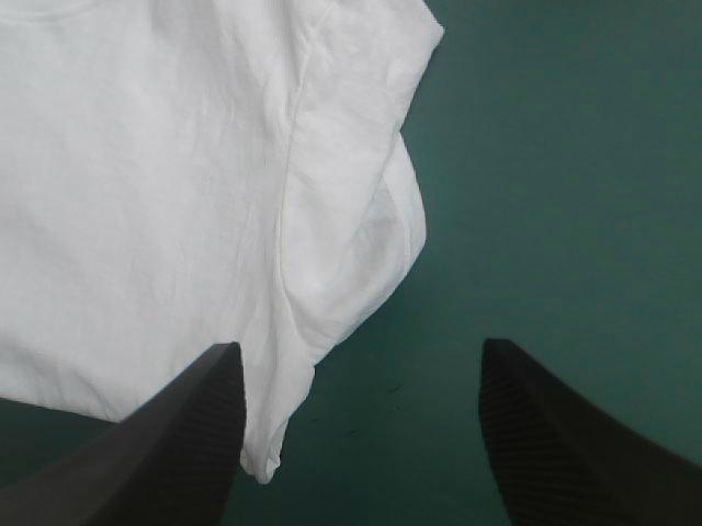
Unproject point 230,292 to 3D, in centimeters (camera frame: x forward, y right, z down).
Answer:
(28.3, -6.2, 2.8)

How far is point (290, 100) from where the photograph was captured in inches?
11.20

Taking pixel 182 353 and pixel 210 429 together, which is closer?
pixel 210 429

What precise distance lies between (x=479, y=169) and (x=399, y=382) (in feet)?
0.399

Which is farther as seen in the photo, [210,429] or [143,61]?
[143,61]

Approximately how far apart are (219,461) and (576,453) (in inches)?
2.55

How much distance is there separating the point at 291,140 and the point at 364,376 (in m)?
0.130

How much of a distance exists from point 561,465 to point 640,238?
245 mm

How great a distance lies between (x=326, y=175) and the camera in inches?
11.10

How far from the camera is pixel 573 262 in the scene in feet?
0.949

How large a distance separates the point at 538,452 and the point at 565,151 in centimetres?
23.1

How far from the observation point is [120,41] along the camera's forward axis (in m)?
0.285

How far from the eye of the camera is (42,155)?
283 mm

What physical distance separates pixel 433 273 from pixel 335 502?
13.2cm

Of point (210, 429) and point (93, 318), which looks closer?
point (210, 429)

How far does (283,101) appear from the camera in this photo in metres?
0.285

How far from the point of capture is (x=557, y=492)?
0.081m

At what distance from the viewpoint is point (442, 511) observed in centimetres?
28.8

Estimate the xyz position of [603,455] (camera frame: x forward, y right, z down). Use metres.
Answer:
(0.074, 0.035, 0.030)

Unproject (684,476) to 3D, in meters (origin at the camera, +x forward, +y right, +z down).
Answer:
(0.069, 0.042, 0.030)

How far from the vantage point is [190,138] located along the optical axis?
28.5 centimetres
